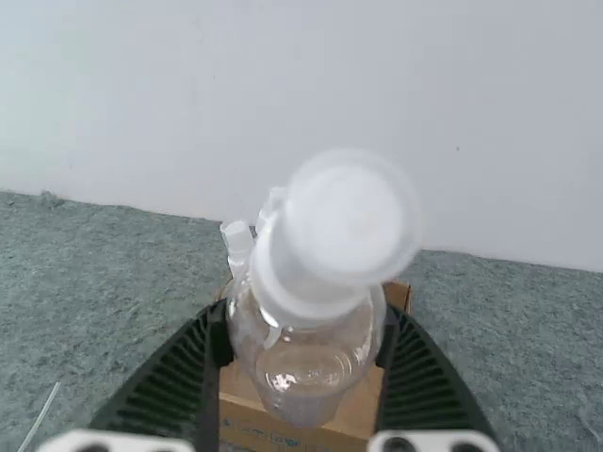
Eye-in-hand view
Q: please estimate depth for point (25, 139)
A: Depth: 0.548 meters.
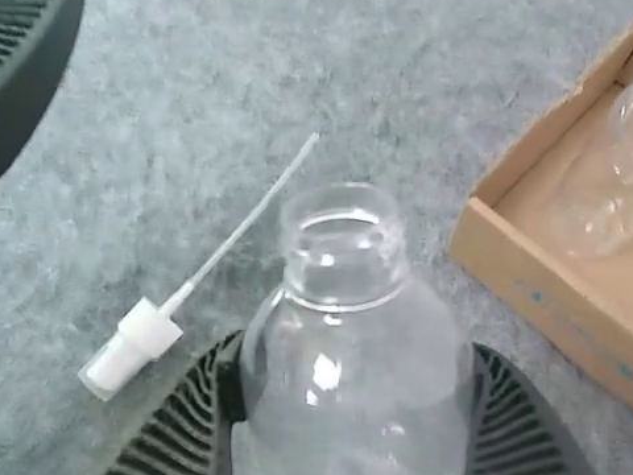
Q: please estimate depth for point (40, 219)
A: Depth: 0.313 meters.
